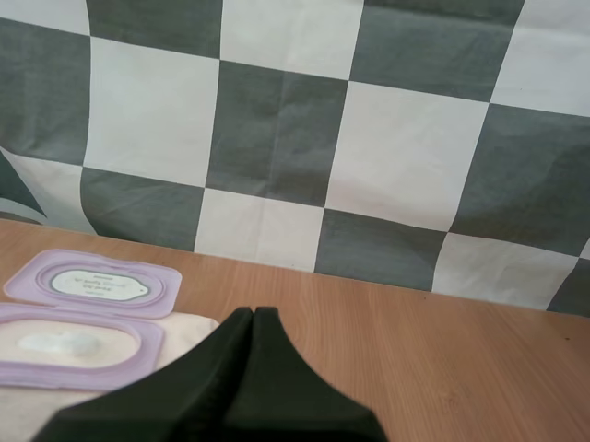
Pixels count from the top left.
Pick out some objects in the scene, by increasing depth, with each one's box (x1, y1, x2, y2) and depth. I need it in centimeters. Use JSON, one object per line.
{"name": "wet wipes pack", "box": [0, 250, 182, 390], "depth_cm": 21.9}
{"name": "checkered fabric sheet", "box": [0, 0, 590, 316], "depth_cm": 41.0}

